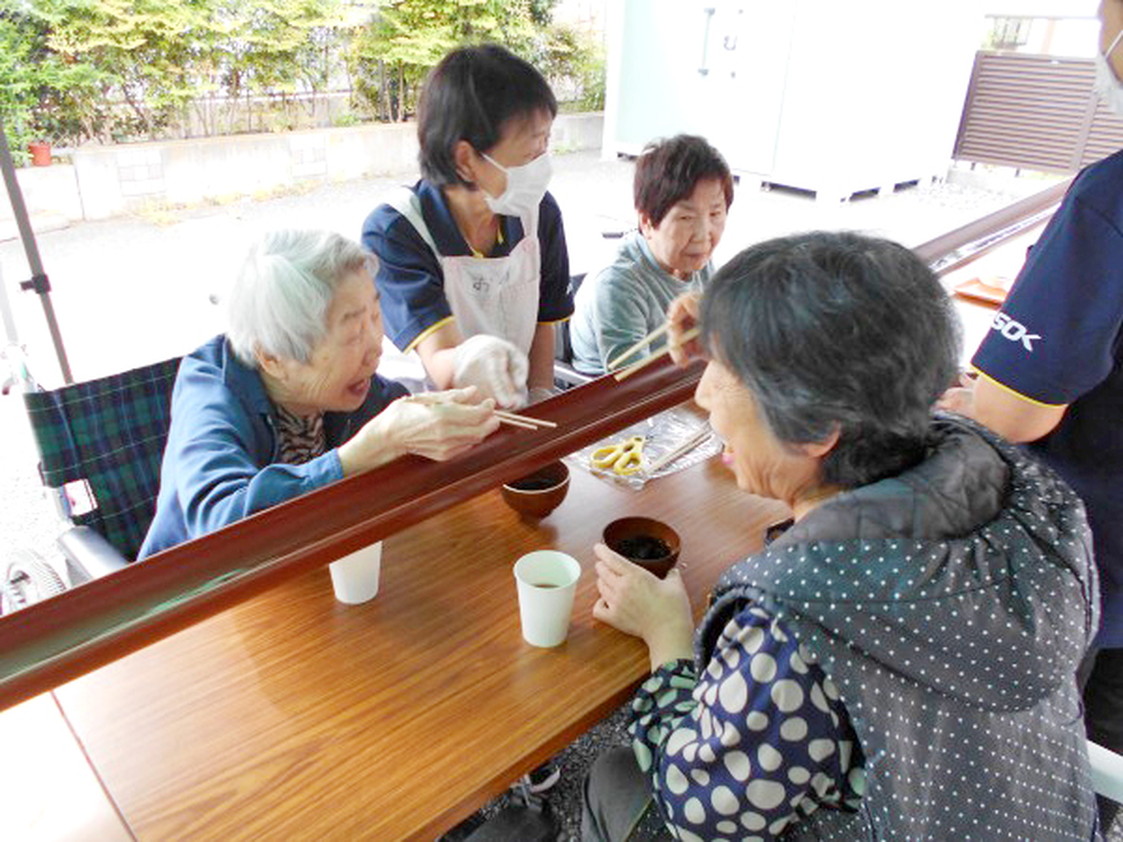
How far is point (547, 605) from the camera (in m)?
1.28
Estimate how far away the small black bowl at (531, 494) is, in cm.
160.2
